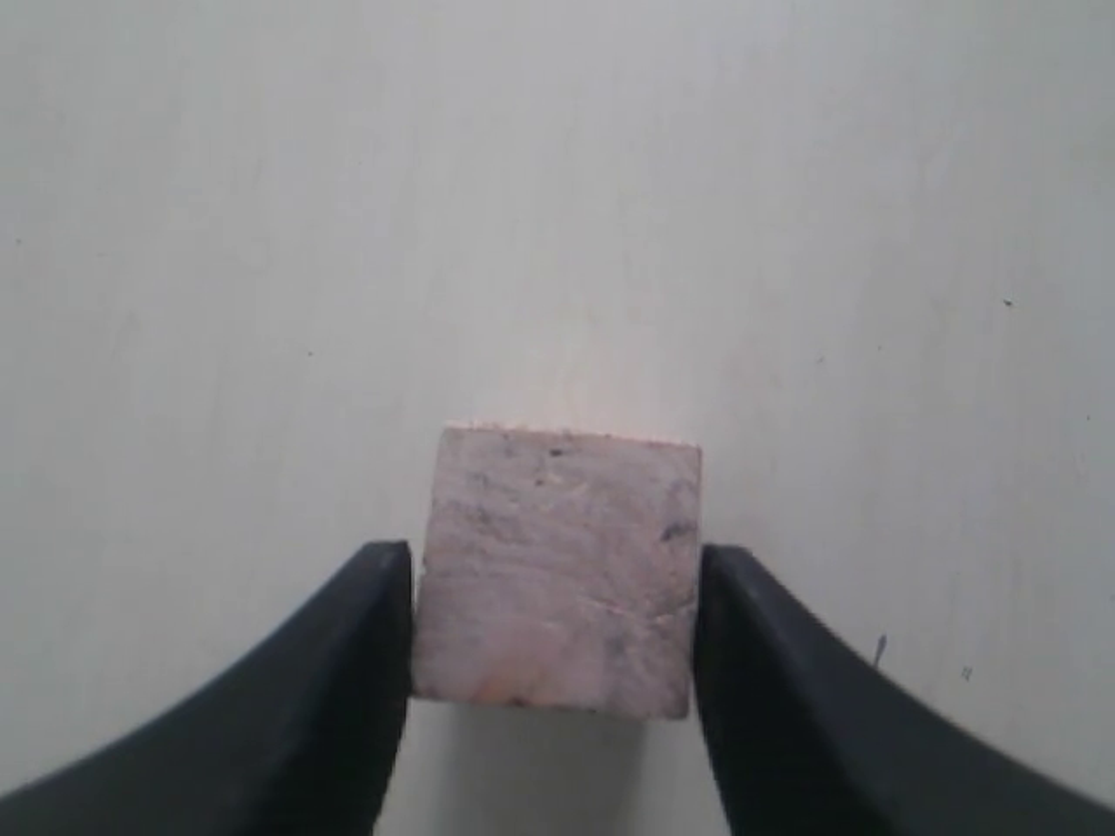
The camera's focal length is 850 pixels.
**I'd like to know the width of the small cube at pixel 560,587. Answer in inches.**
1.6

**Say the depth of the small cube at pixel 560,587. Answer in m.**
0.125

